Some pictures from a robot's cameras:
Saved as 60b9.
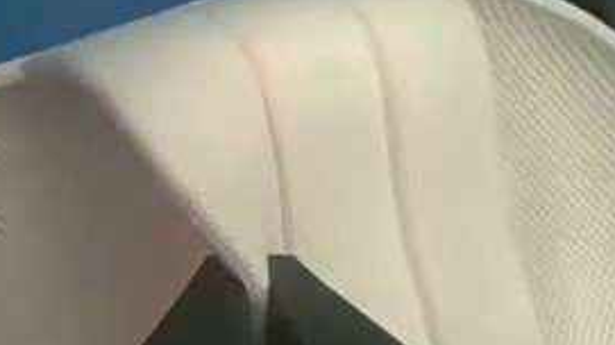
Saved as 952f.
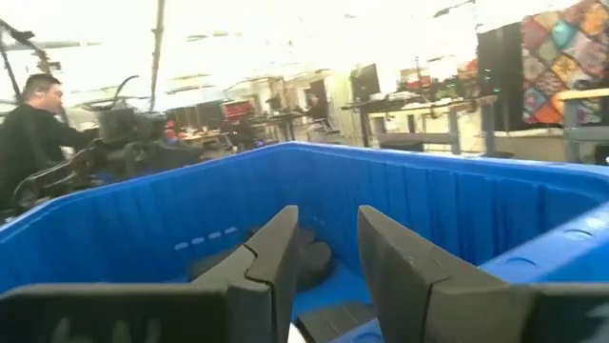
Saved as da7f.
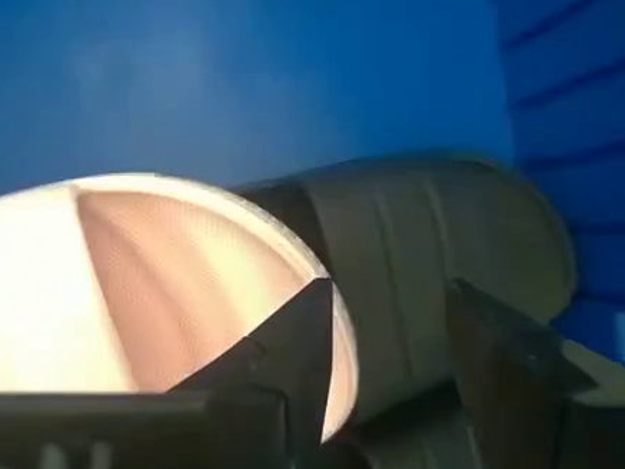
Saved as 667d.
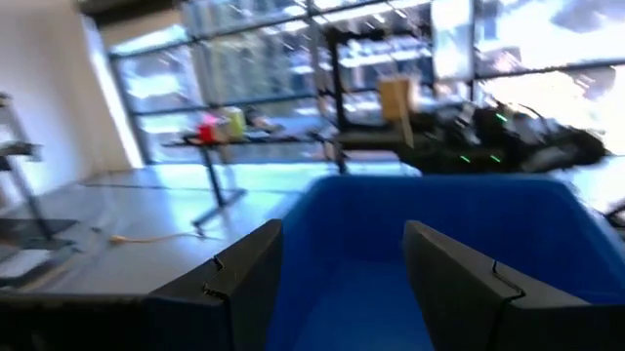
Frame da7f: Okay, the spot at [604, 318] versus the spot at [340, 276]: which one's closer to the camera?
The spot at [340, 276]

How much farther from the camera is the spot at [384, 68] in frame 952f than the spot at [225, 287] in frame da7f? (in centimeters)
403.1 centimeters

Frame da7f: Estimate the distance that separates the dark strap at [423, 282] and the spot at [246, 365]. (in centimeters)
Roughly 10.3 centimeters

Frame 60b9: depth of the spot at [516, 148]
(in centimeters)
Roughly 15.9 centimeters

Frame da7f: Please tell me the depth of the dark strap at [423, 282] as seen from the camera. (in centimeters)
Roughly 15.8 centimeters

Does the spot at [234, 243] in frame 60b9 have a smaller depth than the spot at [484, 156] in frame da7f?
Yes

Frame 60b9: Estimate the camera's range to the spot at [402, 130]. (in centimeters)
Roughly 14.2 centimeters

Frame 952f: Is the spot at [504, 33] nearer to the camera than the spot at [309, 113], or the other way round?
The spot at [504, 33]

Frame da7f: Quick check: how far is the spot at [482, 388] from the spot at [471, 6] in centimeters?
Roughly 19.5 centimeters

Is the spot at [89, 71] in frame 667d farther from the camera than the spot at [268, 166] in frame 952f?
Yes

